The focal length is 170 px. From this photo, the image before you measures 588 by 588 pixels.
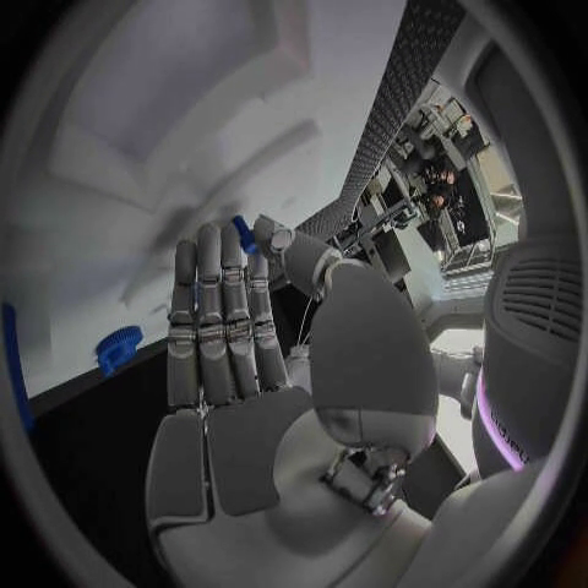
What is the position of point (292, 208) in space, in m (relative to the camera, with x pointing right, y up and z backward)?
(0.003, 0.073, -0.169)

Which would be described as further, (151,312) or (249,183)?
(151,312)

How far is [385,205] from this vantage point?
1.281 m

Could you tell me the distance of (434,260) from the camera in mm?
2384

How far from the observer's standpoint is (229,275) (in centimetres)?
10.0

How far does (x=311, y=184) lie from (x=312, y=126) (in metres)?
0.067

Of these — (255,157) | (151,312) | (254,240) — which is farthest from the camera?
(151,312)

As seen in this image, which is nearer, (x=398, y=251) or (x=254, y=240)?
(x=254, y=240)

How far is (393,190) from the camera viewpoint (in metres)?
1.103

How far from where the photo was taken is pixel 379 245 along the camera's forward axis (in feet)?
3.812

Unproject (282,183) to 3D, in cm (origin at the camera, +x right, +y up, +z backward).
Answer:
(-0.6, 6.6, -11.4)

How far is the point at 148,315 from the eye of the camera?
0.148 m

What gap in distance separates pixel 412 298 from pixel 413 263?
0.562 m

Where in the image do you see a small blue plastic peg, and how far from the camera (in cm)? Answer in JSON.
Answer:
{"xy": [244, 234], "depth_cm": 10.9}

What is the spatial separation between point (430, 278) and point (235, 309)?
12.079 feet

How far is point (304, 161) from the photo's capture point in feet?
0.342

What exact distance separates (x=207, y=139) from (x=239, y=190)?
0.041 m

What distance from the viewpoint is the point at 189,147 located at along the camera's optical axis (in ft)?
0.159
